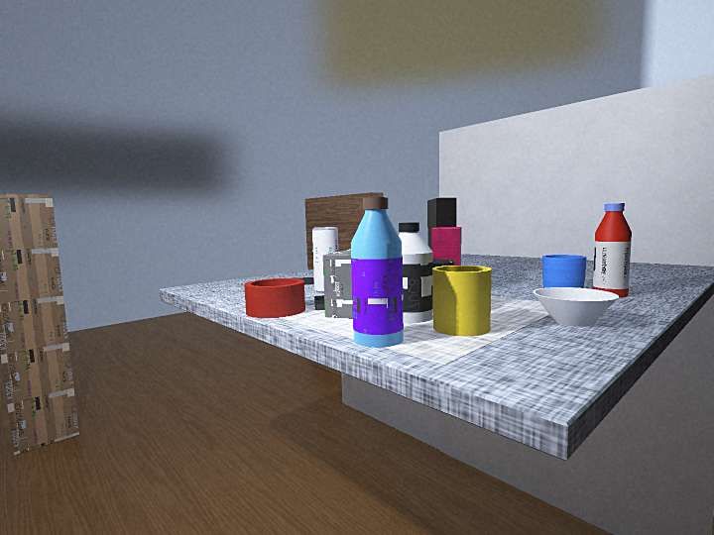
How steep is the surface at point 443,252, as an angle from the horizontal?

Around 90 deg

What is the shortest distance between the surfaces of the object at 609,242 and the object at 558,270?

Around 0.016 meters

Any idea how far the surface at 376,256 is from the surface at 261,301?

Around 0.245 meters

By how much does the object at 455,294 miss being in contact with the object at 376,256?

Around 0.051 meters

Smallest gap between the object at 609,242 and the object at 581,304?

Around 0.168 meters

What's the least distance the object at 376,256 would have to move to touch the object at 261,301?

Around 0.157 meters

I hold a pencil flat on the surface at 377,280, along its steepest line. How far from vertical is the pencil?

Around 0 deg

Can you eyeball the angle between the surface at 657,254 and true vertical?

Around 0 deg

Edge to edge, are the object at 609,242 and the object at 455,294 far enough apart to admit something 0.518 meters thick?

No

